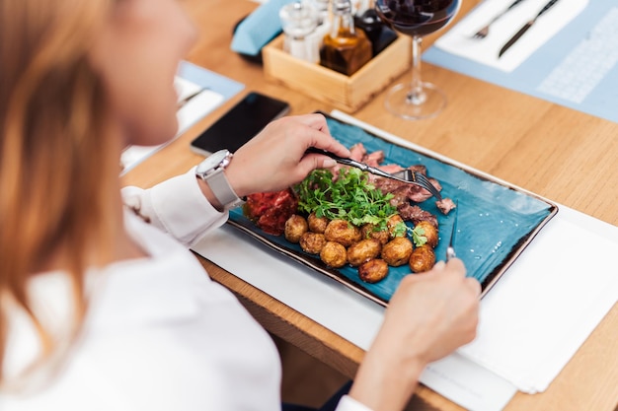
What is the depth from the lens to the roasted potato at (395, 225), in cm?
97.1
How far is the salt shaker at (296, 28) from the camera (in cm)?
131.2
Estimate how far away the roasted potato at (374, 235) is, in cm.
96.9
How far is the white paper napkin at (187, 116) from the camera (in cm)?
135.4
